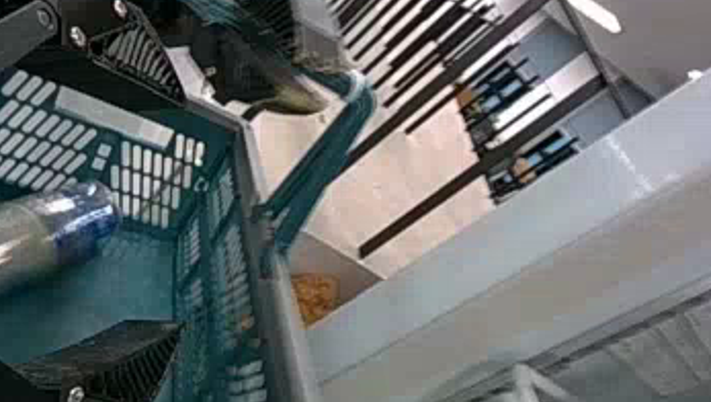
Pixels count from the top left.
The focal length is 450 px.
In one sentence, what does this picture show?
A tilted wrist-camera view shows a teal plastic basket with a shiny cylindrical item inside, beside a pale ledge and dark railing bars, with black gripper fingers at the left edge.
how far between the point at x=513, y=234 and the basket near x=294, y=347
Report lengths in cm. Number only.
12.5
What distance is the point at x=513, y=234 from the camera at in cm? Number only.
21.3
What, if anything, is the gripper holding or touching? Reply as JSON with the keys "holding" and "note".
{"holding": null, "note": "Nothing is clearly gripped; a shiny cylindrical item lies between the black fingers, but contact can't be confirmed."}
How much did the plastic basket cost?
Can't tell from the photo.
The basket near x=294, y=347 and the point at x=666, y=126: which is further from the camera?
basket near x=294, y=347
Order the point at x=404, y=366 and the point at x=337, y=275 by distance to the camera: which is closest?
point at x=404, y=366
